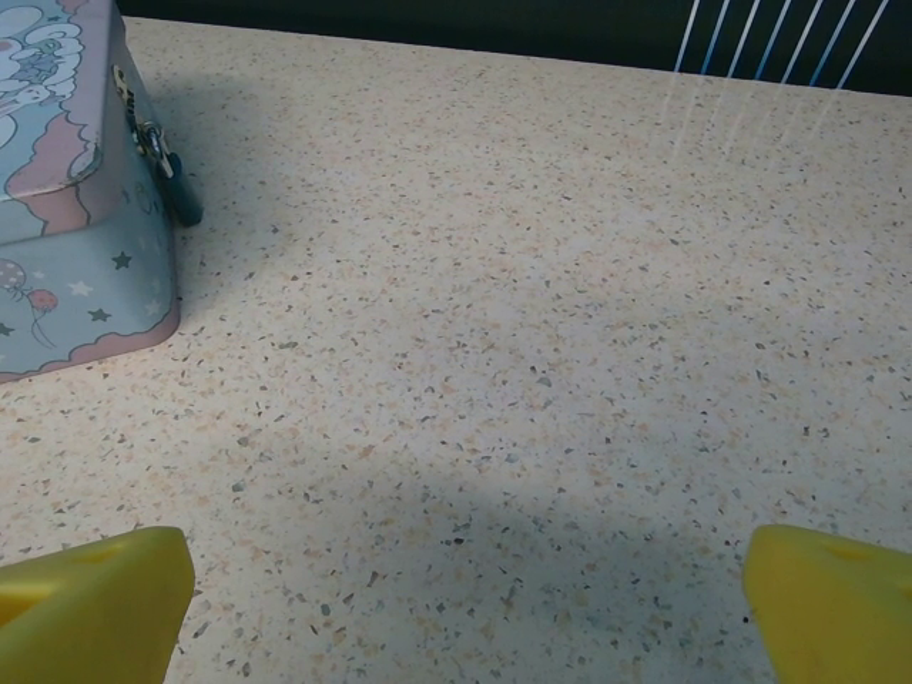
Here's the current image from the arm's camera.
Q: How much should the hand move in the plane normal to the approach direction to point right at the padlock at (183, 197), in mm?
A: 131 to the left; 21 up
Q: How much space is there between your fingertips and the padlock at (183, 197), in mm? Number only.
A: 236
